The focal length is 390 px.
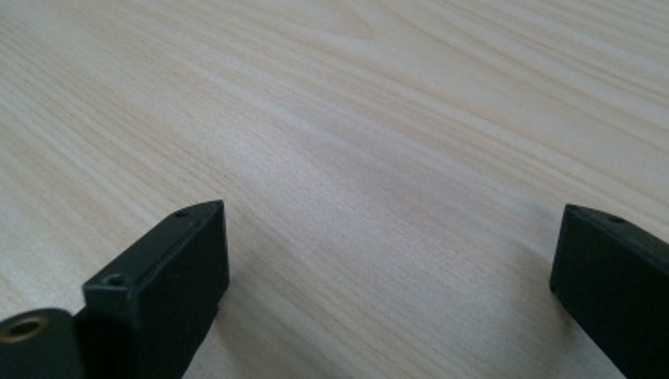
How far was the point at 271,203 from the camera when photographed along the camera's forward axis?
115 millimetres

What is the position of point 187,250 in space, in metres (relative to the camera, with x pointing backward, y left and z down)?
(-0.069, 0.026, 0.011)

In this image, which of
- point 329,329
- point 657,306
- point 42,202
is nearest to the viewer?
point 657,306

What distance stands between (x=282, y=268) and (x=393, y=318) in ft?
0.10

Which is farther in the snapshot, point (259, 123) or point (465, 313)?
point (259, 123)

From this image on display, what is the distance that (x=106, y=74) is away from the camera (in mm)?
142

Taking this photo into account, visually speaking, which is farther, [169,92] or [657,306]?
[169,92]

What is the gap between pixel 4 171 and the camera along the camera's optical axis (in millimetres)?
124

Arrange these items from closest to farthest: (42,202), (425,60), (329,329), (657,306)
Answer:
(657,306) → (329,329) → (42,202) → (425,60)

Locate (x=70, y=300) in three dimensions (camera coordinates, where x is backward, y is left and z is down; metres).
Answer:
(-0.104, 0.069, 0.029)

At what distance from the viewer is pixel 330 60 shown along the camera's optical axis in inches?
5.55

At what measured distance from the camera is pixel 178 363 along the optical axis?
0.07 meters

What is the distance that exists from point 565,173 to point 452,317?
0.191 ft

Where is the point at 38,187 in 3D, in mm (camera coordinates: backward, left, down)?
(-121, 89, -1)

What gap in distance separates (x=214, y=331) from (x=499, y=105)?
111mm

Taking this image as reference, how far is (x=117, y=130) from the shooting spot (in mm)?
130

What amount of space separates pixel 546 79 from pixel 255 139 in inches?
4.03

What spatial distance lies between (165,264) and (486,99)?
0.367ft

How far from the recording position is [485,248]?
106 mm

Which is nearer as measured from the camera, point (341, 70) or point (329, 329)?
point (329, 329)

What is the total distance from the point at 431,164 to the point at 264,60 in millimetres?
71

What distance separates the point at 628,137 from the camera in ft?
0.40

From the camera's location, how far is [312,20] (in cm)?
15.1
